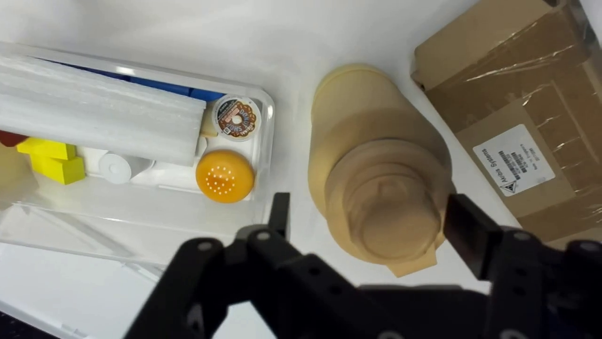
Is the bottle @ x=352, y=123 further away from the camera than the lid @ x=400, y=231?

yes

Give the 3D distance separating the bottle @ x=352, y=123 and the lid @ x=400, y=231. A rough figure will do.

7 cm

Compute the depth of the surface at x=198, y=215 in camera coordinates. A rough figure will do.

43 cm

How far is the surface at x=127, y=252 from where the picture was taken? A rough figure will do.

38 cm

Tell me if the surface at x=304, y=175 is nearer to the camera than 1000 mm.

yes

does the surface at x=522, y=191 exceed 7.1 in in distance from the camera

yes

